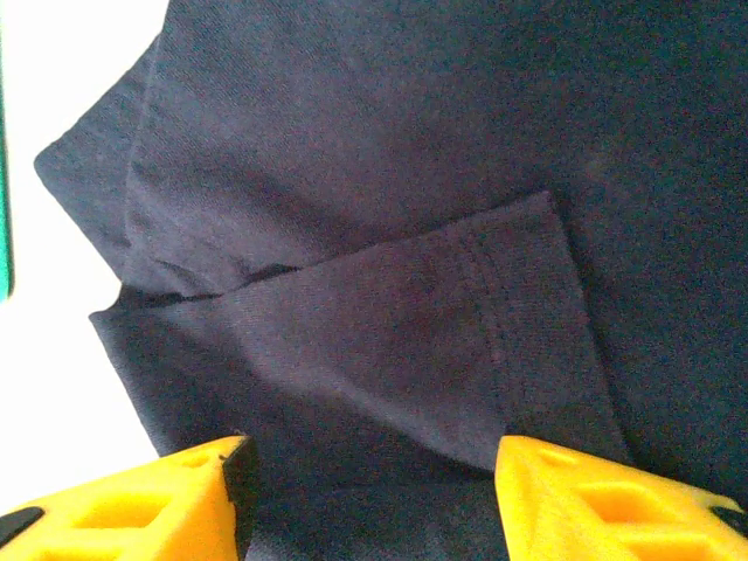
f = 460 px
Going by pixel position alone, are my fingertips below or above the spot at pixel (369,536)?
above
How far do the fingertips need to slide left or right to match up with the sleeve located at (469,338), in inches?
0.8 in right
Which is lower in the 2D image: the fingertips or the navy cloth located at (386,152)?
the fingertips
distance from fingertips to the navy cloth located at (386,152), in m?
about 0.065 m
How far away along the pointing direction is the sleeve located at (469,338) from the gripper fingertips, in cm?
about 1.5 cm
